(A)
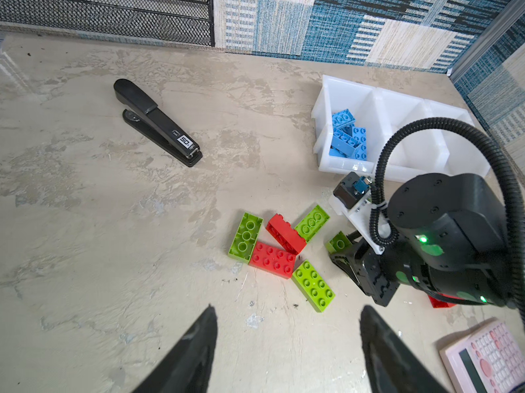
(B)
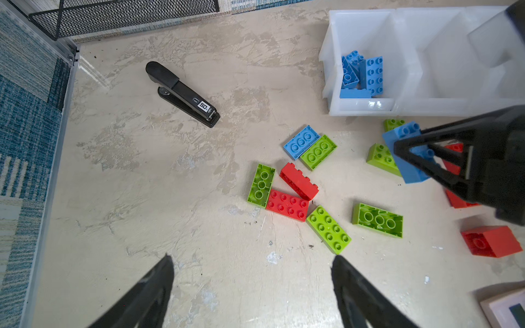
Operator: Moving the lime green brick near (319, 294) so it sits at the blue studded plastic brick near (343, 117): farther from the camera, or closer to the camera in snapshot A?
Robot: Farther
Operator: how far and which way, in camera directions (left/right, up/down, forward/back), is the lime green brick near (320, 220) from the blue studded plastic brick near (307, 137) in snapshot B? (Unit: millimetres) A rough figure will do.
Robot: Right by 2 mm, down by 126 mm and back by 59 mm
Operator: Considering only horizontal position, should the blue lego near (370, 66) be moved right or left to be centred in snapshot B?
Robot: Left
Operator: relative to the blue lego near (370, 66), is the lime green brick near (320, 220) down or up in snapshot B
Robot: Down
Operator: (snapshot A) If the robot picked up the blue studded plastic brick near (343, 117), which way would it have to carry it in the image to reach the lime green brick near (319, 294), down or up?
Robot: Down
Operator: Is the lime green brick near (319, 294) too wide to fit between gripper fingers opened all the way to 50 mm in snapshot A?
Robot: No
